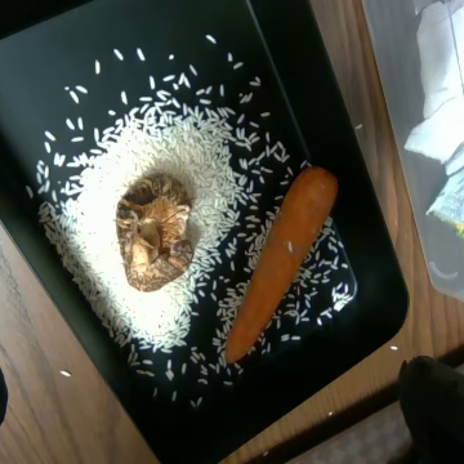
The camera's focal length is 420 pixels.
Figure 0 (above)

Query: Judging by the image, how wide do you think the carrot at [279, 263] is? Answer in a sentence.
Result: I'd estimate 2.5 cm.
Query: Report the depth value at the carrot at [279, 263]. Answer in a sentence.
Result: The depth is 25.5 cm.
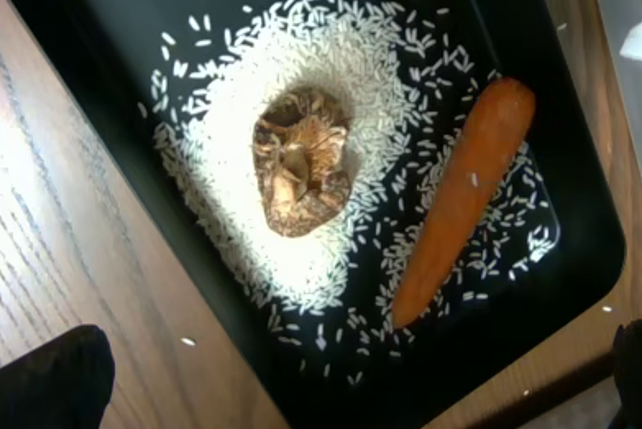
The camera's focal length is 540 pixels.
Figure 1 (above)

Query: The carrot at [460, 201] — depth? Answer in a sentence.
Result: The camera is 25.5 cm from the carrot at [460, 201].
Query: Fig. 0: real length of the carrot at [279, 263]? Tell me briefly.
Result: Roughly 13.6 cm.
